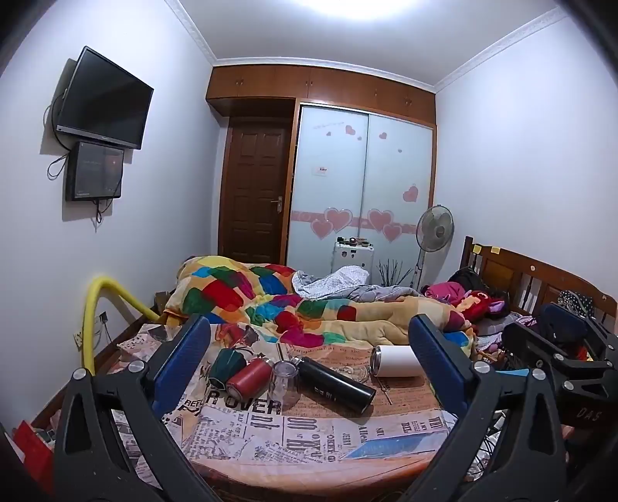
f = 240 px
Input: Find the depth of the colourful quilt near (270, 301). I need it in metres. Roughly is fine. Leave out the unit.
Output: 1.10
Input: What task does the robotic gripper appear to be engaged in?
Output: Picking up or arranging drink containers
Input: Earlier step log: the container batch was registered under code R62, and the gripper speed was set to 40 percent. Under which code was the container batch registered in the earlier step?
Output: The container batch was registered under code R62.
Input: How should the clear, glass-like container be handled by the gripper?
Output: Gently, with light grip force
Input: please estimate depth for the white tumbler near (396, 361)
I need it in metres. Roughly is fine. Leave out the unit.
Output: 0.49
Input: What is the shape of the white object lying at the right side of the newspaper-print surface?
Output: Cylindrical
Input: Based on this photo, what's the distance between the dark green cup near (227, 366) and the black flask near (335, 383)? I need it in metres. Roughly is fine. Leave out the unit.
Output: 0.24
Input: What is the distance between the camera and the black flask near (335, 383)? I need it in metres. Roughly is fine. Leave out the unit.
Output: 0.43
